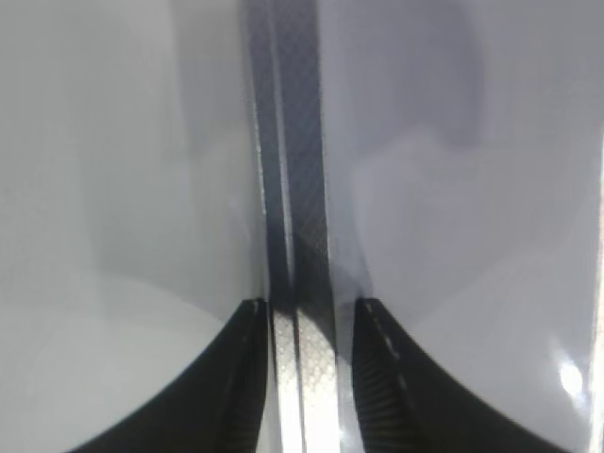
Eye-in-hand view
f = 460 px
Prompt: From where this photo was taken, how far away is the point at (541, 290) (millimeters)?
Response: It's about 156 mm away.

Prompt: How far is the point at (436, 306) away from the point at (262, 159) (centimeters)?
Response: It's about 7.2 cm.

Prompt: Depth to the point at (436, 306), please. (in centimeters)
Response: 14.9 cm or so.

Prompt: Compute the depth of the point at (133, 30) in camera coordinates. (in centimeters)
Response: Depth: 12.0 cm.

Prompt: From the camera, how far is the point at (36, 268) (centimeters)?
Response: That's 13.2 cm.

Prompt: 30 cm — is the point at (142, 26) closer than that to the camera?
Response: Yep.

